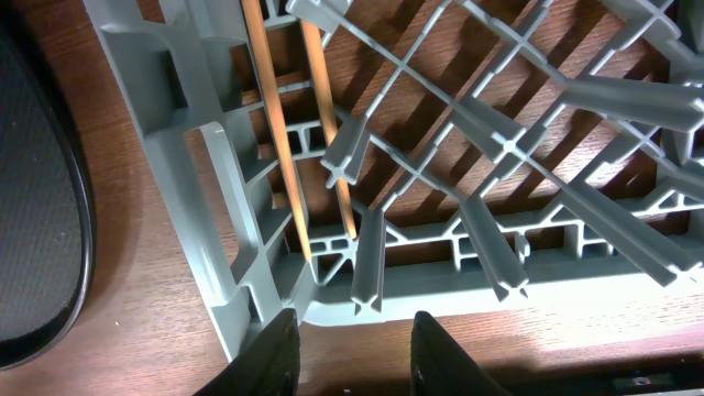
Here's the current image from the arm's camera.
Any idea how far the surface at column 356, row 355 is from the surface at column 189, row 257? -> 18.3 centimeters
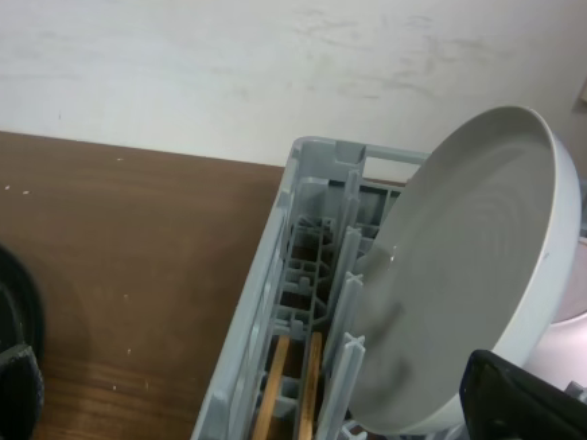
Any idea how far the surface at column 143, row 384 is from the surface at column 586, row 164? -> 62.8 centimeters
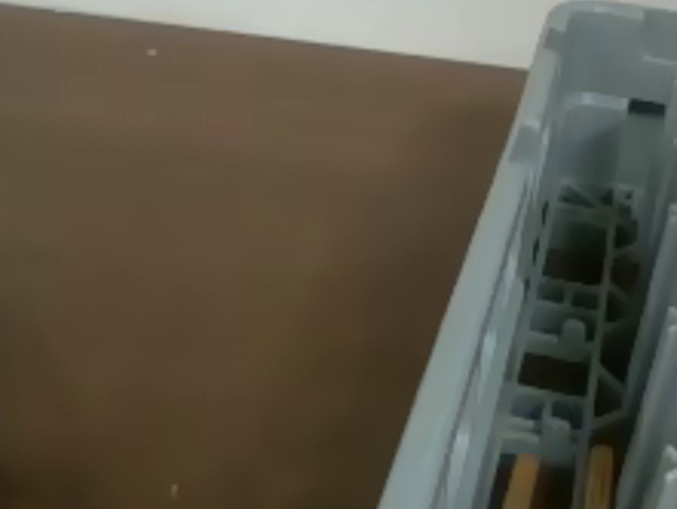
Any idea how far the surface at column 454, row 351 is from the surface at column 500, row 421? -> 10.6 centimeters
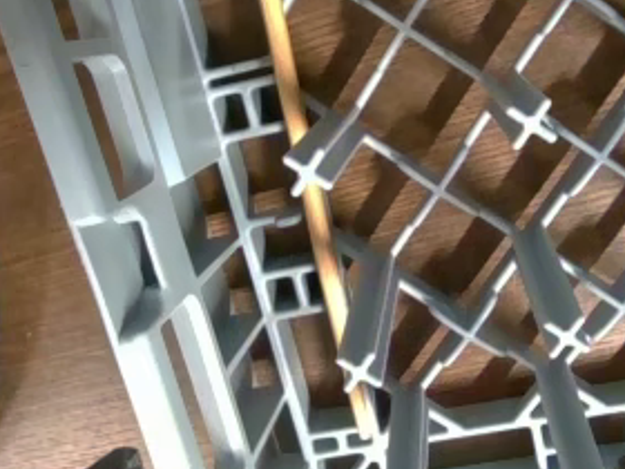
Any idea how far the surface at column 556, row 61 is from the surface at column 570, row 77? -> 0.7 centimeters
